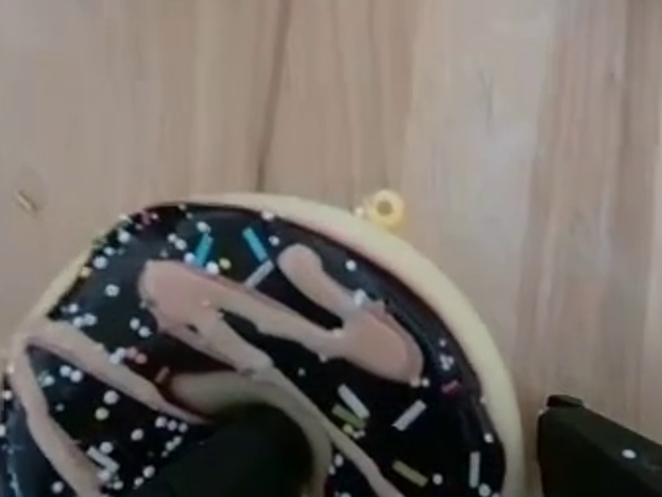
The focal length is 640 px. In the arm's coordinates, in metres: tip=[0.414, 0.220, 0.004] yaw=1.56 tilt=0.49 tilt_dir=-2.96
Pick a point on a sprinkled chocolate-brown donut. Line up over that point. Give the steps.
Sprinkled chocolate-brown donut: at (334, 391)
Spot straight below the gripper: (414, 420)
Gap right in the image ≈ -0.010 m
Gap up in the image ≈ 0.005 m
Image right, in the arm's axes = (cos(yaw), sin(yaw)) = (cos(1.56), sin(1.56)) = (0.011, 1.000)
Image up, in the arm's axes = (-sin(yaw), cos(yaw)) = (-1.000, 0.011)
Move = gap right × image right + gap up × image up = -0.010 × (0.011, 1.000) + 0.005 × (-1.000, 0.011) = (-0.005, -0.010) m
Goal = tip + move = (0.414, 0.220) + (-0.005, -0.010) = (0.409, 0.210) m
Length of the move = √((-0.005)² + (-0.010)²) = 0.011 m
Lined up before moving (within 0.02 m)? 0.011 < 0.02, so yes
